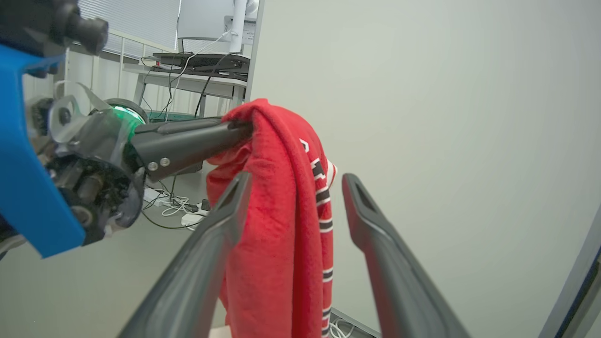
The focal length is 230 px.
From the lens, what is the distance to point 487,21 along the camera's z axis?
0.485 meters

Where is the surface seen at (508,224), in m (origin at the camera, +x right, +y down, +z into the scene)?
(0.486, 0.128, 0.505)

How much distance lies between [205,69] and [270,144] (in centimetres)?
121.8

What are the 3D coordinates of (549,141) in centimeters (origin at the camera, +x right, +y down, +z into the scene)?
(53.5, -5.9, 45.5)

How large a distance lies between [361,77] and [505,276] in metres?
0.612

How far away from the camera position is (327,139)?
704mm

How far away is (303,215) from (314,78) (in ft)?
2.187

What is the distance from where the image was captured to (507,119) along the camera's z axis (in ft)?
1.602

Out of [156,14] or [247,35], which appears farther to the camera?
[156,14]

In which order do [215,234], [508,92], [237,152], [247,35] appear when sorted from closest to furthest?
[215,234]
[237,152]
[508,92]
[247,35]

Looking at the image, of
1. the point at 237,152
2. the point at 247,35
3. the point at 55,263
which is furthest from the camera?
the point at 247,35

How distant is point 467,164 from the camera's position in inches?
21.04

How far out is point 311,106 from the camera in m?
0.722

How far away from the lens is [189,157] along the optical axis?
12.9 centimetres

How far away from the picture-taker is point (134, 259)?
900 mm

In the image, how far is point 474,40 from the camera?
50.1 centimetres

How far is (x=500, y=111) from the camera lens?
493 millimetres

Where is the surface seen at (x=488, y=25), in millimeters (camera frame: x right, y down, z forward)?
(429, -322, 485)

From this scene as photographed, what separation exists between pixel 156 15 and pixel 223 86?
2.263 meters

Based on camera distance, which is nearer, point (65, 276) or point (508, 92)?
point (508, 92)

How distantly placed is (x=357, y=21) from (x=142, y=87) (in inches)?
62.55

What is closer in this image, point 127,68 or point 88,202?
point 88,202

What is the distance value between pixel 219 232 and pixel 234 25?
1.331m
